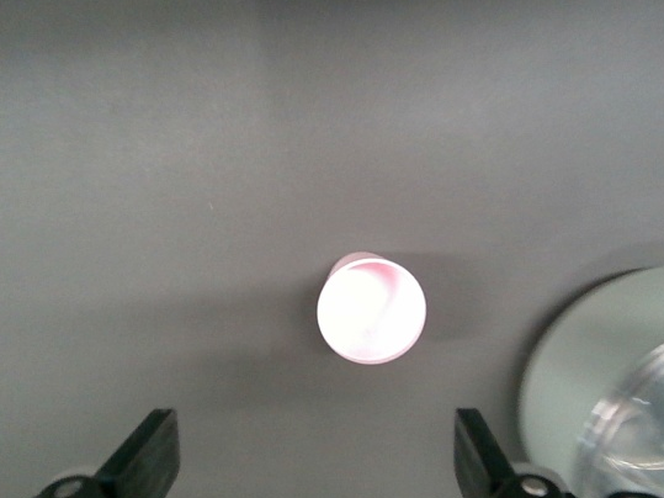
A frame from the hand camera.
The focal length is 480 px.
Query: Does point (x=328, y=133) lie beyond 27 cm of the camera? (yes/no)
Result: Yes
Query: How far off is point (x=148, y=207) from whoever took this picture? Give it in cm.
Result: Approximately 42.4 cm
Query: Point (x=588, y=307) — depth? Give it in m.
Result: Approximately 0.375 m
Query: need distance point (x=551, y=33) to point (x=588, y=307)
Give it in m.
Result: Approximately 0.218 m
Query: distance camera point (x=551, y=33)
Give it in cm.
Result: Approximately 37.2 cm
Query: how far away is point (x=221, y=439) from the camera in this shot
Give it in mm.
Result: Approximately 459 mm
